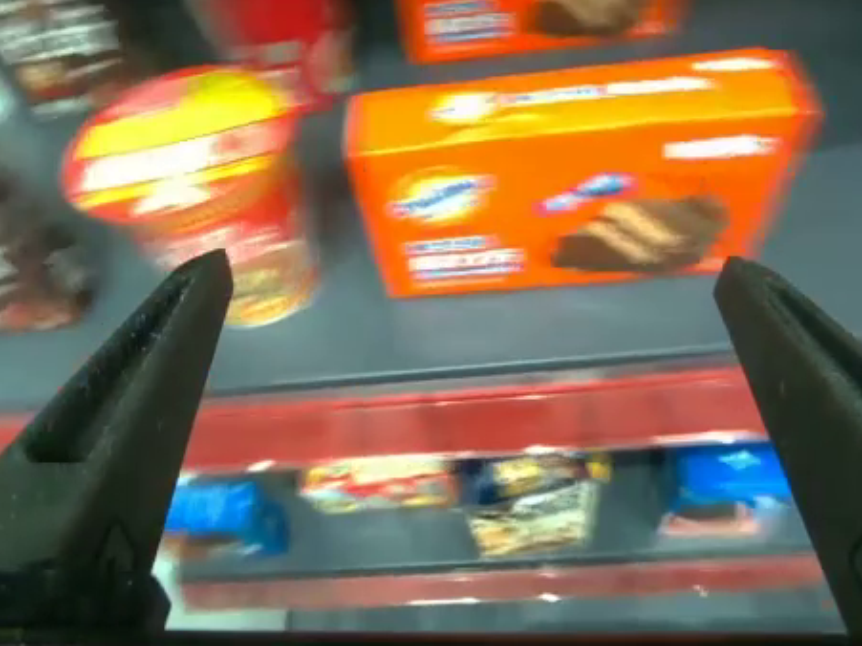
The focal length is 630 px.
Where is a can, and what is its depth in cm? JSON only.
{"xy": [180, 167], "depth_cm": 25.3}
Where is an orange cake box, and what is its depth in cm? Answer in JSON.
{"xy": [597, 174], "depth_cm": 25.9}
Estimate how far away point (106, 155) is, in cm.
26.3
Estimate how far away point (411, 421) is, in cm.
30.9
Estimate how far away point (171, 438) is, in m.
0.096
